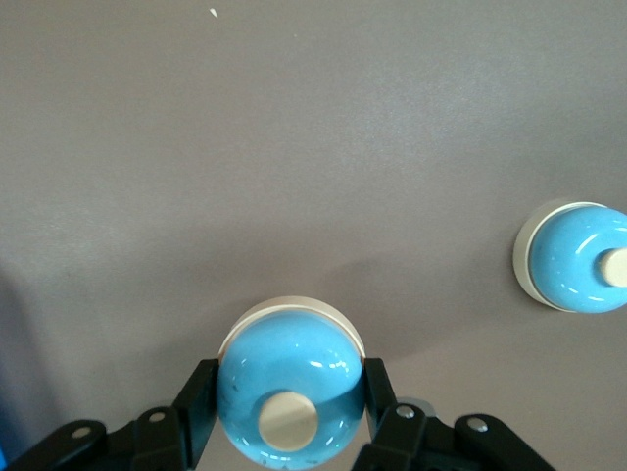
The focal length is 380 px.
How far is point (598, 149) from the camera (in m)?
0.218
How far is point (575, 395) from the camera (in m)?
0.232
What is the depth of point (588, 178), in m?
0.219
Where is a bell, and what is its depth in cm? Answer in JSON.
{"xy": [289, 393], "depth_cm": 11.9}
